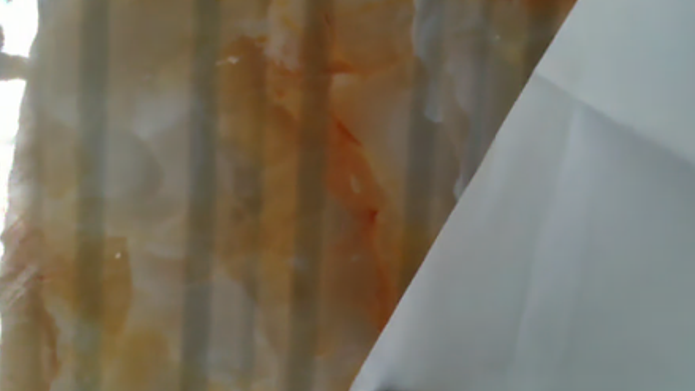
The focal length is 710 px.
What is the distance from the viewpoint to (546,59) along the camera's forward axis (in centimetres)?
24.9

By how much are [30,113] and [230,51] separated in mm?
75

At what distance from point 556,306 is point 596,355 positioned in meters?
0.023

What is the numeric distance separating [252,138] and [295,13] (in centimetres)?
4.7

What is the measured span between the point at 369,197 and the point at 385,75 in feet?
0.145

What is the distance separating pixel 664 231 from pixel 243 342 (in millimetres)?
159

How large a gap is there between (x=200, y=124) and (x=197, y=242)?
4.3 centimetres

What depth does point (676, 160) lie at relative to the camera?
248 millimetres

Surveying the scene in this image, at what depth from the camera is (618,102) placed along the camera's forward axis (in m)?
0.248

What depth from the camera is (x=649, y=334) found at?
9.97 inches

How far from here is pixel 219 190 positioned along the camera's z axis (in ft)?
0.867

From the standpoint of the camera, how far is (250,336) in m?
0.268

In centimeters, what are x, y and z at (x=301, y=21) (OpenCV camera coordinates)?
(-1.6, -6.2, 25.7)

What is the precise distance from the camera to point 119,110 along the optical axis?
0.869 feet

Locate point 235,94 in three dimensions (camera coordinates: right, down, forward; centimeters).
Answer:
(-4.0, -3.6, 26.1)

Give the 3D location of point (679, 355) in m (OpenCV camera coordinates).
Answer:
(0.121, 0.058, 0.253)

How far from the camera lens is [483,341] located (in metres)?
0.260

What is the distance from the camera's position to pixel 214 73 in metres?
0.261
